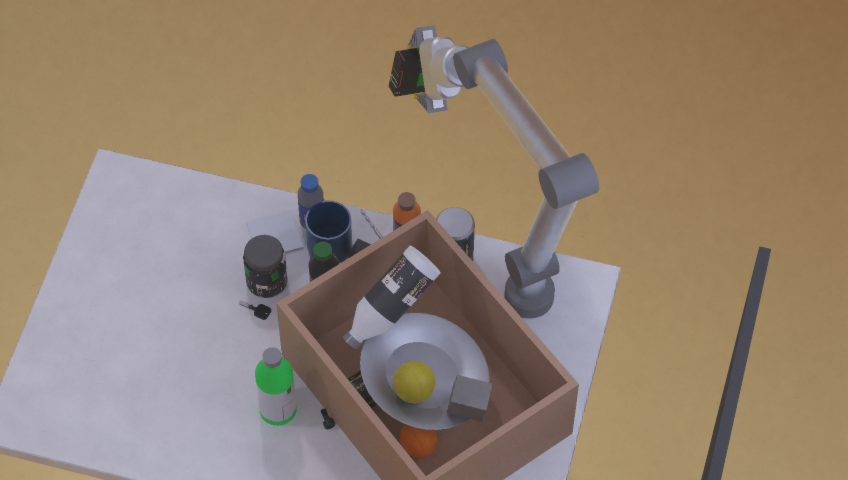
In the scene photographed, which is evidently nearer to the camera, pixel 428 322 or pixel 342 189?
pixel 428 322

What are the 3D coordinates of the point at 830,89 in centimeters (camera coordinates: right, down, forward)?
(91.4, -33.8, 502.1)

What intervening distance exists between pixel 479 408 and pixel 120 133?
1.708m

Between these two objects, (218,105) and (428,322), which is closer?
(428,322)

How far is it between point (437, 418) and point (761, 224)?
1.508 m

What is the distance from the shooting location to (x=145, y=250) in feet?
12.521

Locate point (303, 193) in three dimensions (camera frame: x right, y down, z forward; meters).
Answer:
(-0.203, -0.078, 3.759)

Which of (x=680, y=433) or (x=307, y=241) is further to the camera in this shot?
(x=680, y=433)

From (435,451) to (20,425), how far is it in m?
0.678

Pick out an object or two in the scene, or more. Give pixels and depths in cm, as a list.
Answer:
- block [469,398]: 351.0 cm
- jar [265,266]: 368.3 cm

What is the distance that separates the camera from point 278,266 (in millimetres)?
3702

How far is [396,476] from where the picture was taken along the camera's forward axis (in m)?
3.501

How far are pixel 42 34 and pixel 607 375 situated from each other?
152.9 centimetres

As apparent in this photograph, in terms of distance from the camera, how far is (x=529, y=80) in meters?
5.031

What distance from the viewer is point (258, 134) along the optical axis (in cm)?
495.1

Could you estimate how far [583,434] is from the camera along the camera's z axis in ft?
14.966

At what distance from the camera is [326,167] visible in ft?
16.092

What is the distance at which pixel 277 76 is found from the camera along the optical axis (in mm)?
5034
